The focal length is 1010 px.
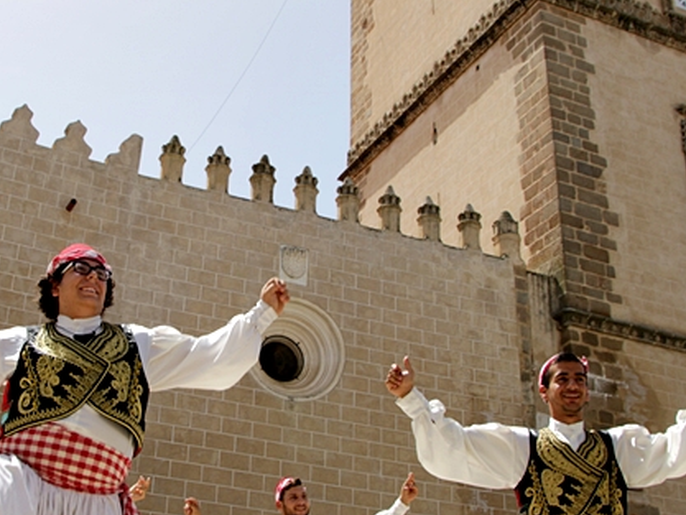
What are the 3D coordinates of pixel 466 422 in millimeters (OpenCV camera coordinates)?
(1629, 2188, 13583)

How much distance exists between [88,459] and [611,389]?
11.5m

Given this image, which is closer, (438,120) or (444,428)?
(444,428)

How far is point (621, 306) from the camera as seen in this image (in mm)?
14778

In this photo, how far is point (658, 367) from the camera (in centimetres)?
1459

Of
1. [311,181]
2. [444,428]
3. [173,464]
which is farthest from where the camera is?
[311,181]

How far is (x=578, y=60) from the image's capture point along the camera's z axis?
1621cm

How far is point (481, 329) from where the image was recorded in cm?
1423

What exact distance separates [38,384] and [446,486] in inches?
391

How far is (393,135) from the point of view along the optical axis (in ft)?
64.3

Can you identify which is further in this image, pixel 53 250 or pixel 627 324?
pixel 627 324

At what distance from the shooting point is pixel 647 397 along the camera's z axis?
14291 mm

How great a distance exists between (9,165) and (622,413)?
8.67 m

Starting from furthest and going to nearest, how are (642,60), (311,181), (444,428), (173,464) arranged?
(642,60), (311,181), (173,464), (444,428)

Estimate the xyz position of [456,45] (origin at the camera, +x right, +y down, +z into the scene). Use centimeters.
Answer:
(199, -374, 1814)

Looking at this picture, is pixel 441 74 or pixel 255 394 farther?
pixel 441 74

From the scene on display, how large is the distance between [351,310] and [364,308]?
0.68 ft

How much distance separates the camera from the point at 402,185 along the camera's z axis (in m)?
19.0

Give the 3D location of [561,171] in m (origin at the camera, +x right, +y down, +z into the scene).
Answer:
(3.17, -1.24, 15.09)

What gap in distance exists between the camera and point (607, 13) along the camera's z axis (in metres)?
16.8

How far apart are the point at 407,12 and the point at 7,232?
11.0 meters

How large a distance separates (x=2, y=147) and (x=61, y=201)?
3.20 feet

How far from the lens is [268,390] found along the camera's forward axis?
41.0ft
